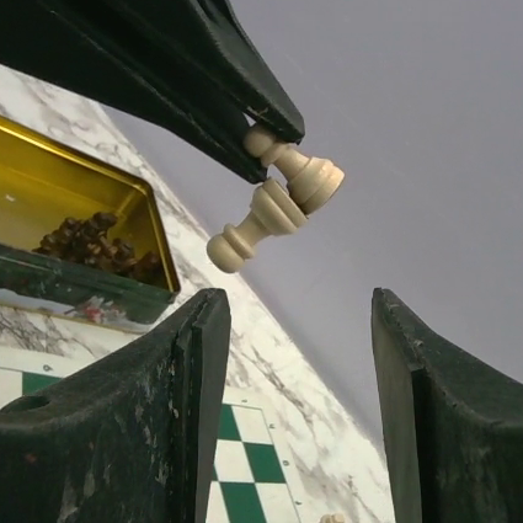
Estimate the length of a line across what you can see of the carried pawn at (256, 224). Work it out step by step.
Real size ≈ 2.7 cm
Endpoints: (212, 259), (291, 198)
Apparent size = sqrt((291 - 212)^2 + (259 - 198)^2) = 100 px
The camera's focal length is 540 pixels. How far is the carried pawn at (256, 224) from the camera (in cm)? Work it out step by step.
Depth = focal length * real size / apparent size = 540 * 2.7 / 100 = 14.6 cm
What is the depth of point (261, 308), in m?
0.666
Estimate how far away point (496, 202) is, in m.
0.559
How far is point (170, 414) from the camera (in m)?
0.090
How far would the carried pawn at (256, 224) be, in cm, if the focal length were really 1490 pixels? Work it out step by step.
Depth = focal length * real size / apparent size = 1490 * 2.7 / 100 = 40.2 cm
